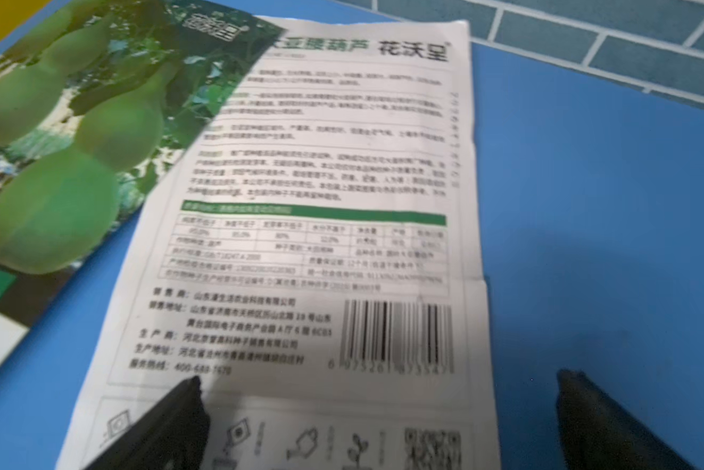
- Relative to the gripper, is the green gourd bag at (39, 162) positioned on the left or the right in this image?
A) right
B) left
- B
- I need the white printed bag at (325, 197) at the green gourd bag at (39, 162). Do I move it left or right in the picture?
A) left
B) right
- A
